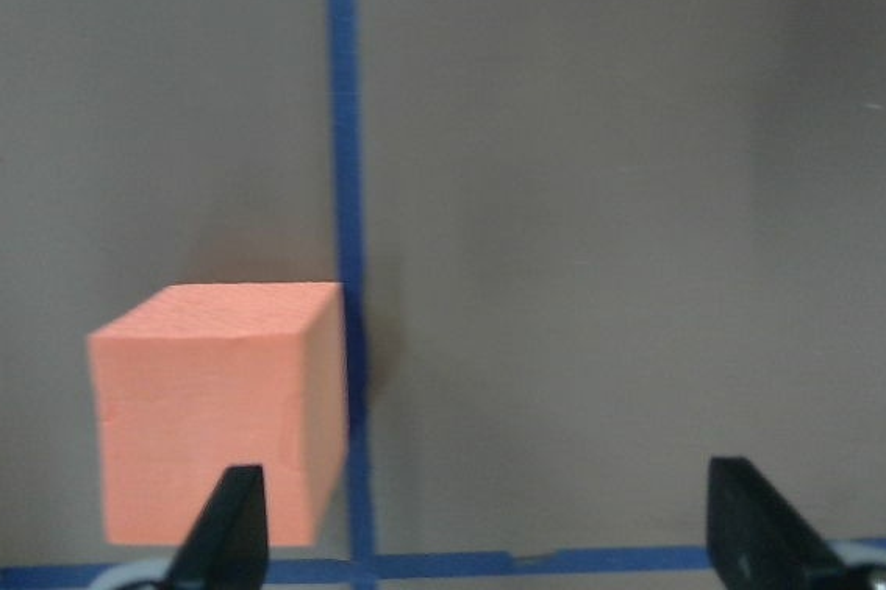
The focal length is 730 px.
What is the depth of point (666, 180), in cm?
27.3
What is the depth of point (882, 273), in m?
0.276
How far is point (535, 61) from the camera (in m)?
0.266
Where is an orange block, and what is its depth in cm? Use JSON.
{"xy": [214, 378], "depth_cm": 21.8}
